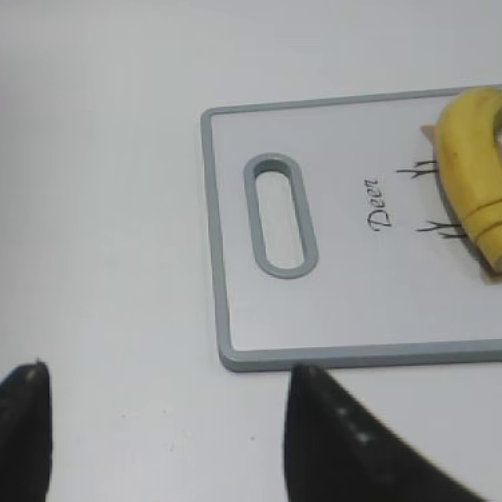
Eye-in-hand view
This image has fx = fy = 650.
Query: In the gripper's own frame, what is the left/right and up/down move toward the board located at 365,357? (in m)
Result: right: 0.115 m, then down: 0.121 m
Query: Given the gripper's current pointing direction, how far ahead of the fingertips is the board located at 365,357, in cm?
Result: 22.4 cm
